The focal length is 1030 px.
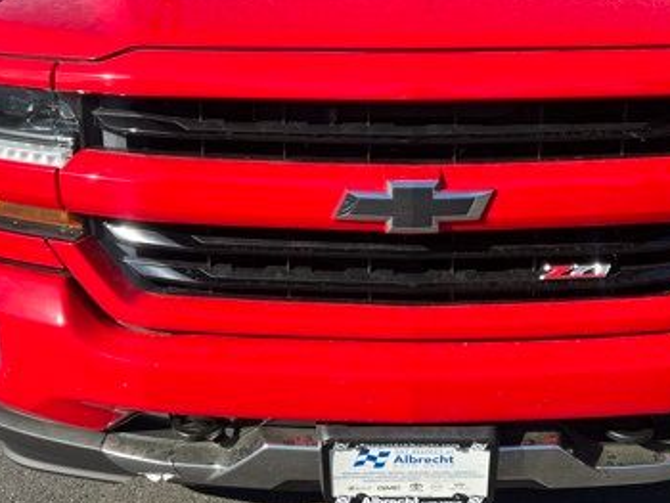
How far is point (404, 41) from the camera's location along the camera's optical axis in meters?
1.99

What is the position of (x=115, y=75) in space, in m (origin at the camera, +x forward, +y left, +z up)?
(2.03, 0.43, 0.35)

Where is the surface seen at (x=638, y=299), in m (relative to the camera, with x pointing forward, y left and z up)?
(2.12, -0.63, -0.10)

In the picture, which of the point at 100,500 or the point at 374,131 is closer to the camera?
the point at 374,131

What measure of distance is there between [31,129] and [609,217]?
1.21m

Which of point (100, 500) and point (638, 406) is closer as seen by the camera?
point (638, 406)

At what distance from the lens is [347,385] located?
80.8 inches

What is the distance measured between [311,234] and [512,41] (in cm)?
56

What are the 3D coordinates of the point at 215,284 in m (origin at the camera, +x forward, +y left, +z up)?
(2.17, 0.25, -0.07)

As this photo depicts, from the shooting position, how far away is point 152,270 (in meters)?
2.20

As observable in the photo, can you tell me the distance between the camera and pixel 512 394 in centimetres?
205

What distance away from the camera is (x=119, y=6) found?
7.22 feet

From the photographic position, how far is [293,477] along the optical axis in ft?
7.09

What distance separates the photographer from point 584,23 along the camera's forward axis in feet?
6.65

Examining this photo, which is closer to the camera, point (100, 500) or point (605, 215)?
point (605, 215)

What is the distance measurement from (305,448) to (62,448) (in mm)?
544

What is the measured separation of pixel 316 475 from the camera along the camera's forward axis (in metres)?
2.15

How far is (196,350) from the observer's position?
211cm

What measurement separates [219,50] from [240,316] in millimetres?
539

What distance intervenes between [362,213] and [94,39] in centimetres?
65

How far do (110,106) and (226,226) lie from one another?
341 mm
